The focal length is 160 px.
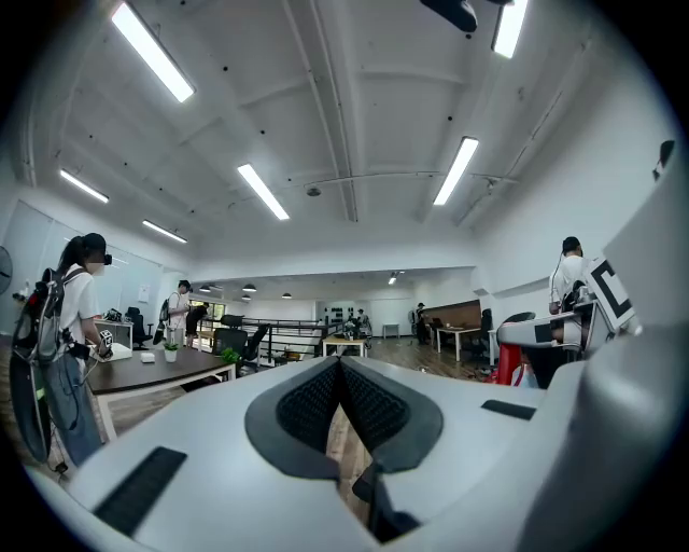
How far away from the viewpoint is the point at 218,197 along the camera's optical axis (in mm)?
2991

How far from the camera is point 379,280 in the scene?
5.98 metres

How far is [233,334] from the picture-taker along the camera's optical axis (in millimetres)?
1674

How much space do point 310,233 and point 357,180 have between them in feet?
5.97

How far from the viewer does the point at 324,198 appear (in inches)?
128.78

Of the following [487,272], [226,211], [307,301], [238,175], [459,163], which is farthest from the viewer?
[307,301]

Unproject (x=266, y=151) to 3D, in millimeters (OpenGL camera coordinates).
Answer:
(-1239, 2027, -2127)

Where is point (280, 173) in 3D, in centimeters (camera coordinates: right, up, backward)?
(-113.7, 188.2, -258.4)

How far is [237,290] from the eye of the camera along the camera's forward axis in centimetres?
536.4

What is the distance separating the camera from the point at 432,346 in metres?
5.19

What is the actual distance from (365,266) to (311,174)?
216.0cm

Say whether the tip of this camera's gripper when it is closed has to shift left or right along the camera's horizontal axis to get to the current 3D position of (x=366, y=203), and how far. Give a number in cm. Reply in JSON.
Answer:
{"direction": "right", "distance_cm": 49.7}

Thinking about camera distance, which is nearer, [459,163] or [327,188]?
[459,163]

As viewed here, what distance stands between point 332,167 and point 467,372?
4.53 m

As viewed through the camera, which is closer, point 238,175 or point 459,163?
point 459,163

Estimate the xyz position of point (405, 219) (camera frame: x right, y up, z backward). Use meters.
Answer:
(1.516, 1.361, -3.667)

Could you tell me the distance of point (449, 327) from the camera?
14.530 ft

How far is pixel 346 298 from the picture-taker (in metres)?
5.83

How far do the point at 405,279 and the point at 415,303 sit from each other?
3.298 feet

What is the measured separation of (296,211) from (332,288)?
3.15 meters

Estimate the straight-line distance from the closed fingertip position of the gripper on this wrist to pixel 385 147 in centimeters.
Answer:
286.1

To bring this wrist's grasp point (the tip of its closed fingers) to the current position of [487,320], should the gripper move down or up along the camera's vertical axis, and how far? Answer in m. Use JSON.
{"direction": "down", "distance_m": 0.914}

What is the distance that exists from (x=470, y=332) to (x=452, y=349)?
4.042 ft

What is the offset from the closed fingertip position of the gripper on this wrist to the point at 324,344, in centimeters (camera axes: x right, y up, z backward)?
(-35.9, -129.5, -291.7)

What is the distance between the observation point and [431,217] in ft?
10.88

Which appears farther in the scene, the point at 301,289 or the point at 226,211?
the point at 301,289

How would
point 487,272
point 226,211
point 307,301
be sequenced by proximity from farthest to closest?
point 307,301 > point 226,211 > point 487,272
